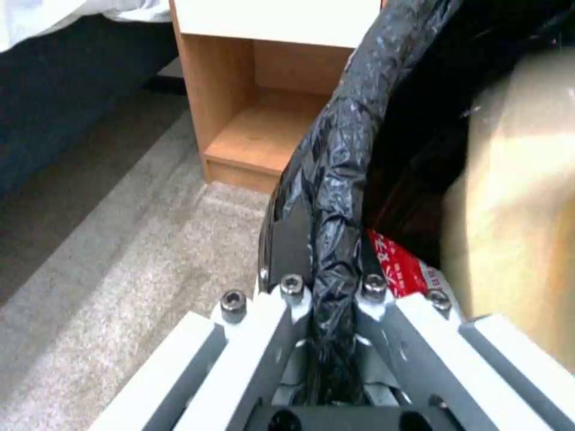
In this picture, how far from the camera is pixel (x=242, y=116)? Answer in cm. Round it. 78 cm.
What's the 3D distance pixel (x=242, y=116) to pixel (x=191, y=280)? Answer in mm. 373 mm.
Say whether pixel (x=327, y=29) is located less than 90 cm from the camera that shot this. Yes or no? Yes.
